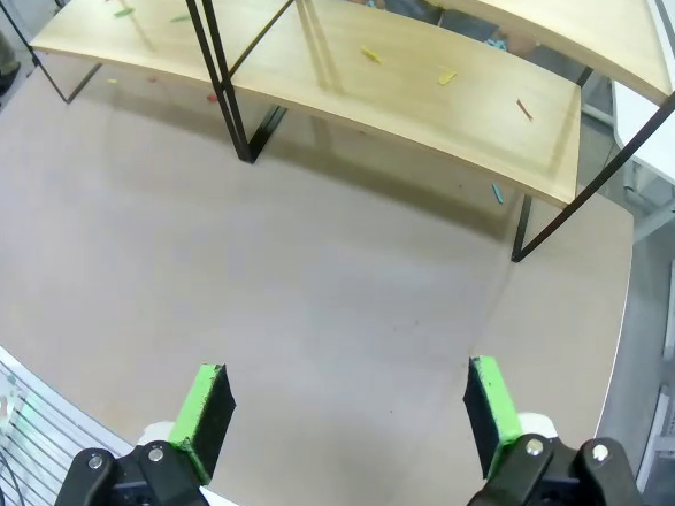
The camera is separated from the surface at (25, 376) by 0.597 m.
distance from the surface at (528, 354) to the shelves at (430, 90) is roughly 0.349 m
Of the shelves at (430, 90) and the surface at (424, 300), the camera is closer to the shelves at (430, 90).
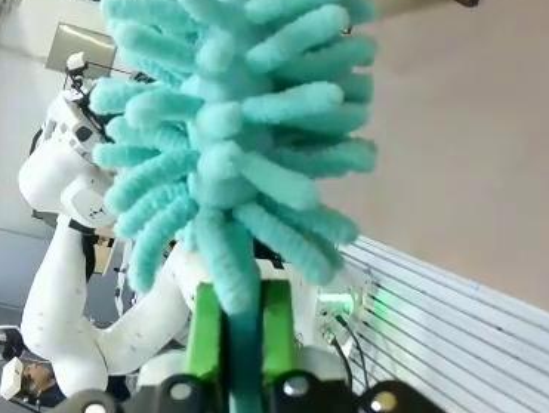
The camera is separated from the surface at (58, 139) by 0.805 m.
distance from the surface at (9, 381) to the surface at (416, 196) is roughly 0.667 m
Of the surface at (167, 333) and the surface at (40, 301), the camera is closer to the surface at (40, 301).
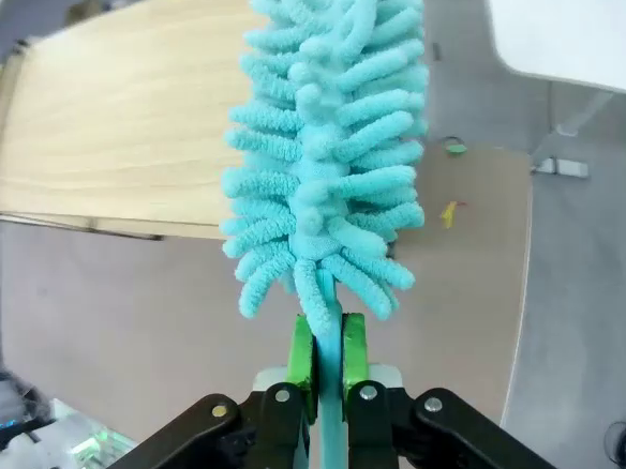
The camera is separated from the surface at (150, 381) by 0.645 m.
distance from the duster at (322, 163) to the surface at (548, 25) is roughly 0.655 m
Of the surface at (113, 277) and the surface at (296, 248), the camera is closer to the surface at (296, 248).
